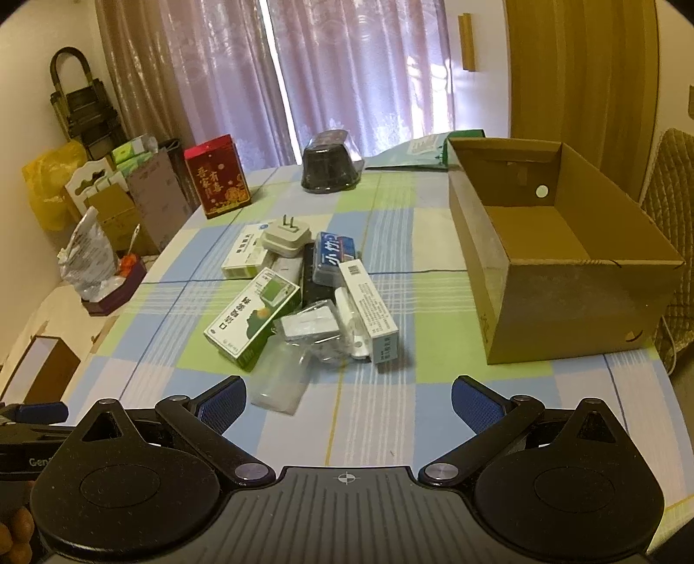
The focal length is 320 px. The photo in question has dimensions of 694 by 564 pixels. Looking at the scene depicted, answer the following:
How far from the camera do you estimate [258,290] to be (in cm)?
37.4

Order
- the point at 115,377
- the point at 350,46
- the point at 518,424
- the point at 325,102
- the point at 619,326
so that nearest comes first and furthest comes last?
the point at 518,424
the point at 619,326
the point at 115,377
the point at 350,46
the point at 325,102

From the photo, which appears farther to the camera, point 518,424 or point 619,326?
point 619,326

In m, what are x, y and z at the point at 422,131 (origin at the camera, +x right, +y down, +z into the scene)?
(0.376, -0.828, 1.408)

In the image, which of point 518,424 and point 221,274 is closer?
point 518,424

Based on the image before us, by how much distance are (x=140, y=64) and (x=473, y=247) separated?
6.645ft

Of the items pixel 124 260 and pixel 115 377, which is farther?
pixel 124 260

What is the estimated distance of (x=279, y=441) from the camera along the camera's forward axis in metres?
0.282

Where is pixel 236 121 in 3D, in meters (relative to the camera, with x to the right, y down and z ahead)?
(-0.574, -0.939, 1.450)

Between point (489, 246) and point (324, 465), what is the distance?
244 millimetres

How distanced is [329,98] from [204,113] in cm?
67.6

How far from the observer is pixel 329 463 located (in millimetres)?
260

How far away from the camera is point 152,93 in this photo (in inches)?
53.26

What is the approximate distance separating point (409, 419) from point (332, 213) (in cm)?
40.8

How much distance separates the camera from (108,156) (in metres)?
1.201

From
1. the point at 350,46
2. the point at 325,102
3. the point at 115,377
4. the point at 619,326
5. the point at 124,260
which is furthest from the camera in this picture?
the point at 325,102

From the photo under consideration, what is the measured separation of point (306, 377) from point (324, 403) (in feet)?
0.123

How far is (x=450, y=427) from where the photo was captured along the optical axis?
26.5 centimetres

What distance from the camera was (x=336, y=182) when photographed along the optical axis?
63.1 cm

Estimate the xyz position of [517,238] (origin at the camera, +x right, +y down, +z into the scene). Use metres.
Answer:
(0.264, -0.095, 0.445)

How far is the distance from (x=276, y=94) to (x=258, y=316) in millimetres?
1451

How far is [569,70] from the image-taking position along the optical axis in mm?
492

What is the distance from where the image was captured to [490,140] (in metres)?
0.436
